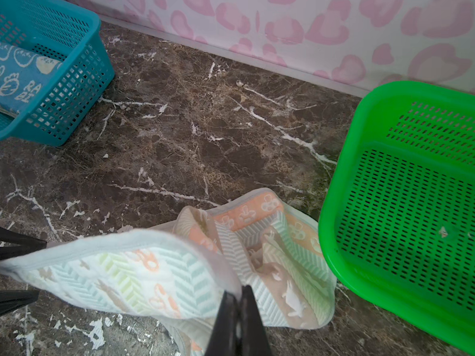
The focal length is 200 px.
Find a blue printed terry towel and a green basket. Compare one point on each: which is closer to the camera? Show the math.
Blue printed terry towel: at (13, 72), depth ≈ 42.4 cm
Green basket: at (424, 220), depth ≈ 30.5 cm
Comparison: 30.5 < 42.4
Closer: green basket
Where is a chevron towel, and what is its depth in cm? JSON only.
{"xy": [136, 285], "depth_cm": 13.8}
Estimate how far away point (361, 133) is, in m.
0.256
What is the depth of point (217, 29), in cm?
43.6
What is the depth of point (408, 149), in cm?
32.7
